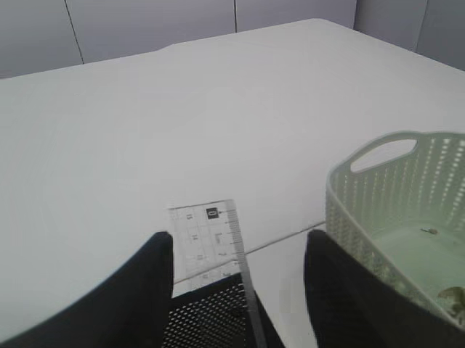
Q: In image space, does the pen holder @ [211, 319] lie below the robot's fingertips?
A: Yes.
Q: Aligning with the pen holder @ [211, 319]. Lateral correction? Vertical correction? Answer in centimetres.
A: 1.4 cm left, 6.4 cm down.
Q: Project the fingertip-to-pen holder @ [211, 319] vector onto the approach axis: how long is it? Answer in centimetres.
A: 3.8 cm.
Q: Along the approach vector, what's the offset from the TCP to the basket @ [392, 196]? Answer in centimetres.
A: 18.2 cm.
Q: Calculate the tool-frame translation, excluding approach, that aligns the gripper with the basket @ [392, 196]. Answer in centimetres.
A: 13.5 cm right, 6.8 cm down.
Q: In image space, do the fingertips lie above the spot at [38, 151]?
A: No.
